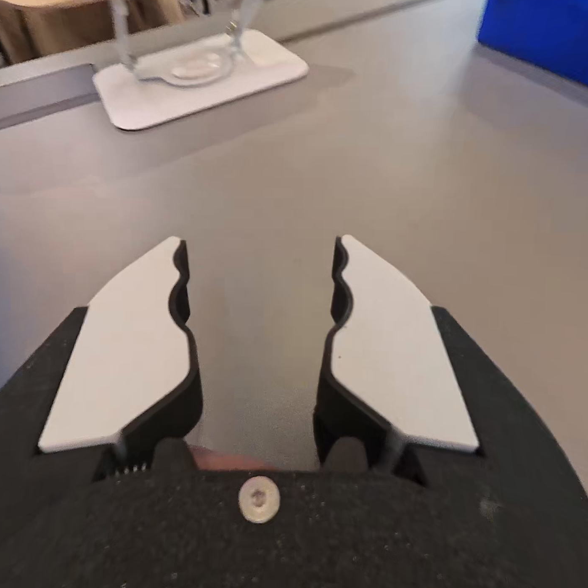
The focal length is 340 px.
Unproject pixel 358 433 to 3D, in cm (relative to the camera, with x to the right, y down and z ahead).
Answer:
(1.3, 2.8, 7.2)

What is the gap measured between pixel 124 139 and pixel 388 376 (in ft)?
1.109

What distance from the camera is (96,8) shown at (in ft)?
3.743

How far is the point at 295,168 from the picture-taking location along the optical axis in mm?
276

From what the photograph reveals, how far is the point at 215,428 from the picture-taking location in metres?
0.169

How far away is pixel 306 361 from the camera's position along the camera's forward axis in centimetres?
18.7

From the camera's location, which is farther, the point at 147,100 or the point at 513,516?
the point at 147,100

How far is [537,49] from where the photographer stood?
33.5 cm

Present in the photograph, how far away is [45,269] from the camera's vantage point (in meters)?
0.221

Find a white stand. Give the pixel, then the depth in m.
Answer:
[201, 78], 0.351 m

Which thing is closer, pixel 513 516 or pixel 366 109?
pixel 513 516

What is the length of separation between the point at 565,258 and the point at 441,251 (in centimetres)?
7.1

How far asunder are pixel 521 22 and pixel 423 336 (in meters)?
0.418

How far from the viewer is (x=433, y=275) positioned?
0.710 feet

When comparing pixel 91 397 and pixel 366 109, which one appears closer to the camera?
pixel 91 397

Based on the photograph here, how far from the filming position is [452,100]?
1.067 feet

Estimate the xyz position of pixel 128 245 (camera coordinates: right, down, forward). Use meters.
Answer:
(-0.120, -0.035, 0.232)

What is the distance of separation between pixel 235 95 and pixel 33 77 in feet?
0.949

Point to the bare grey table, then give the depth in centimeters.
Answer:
(297,187), 26.2 centimeters
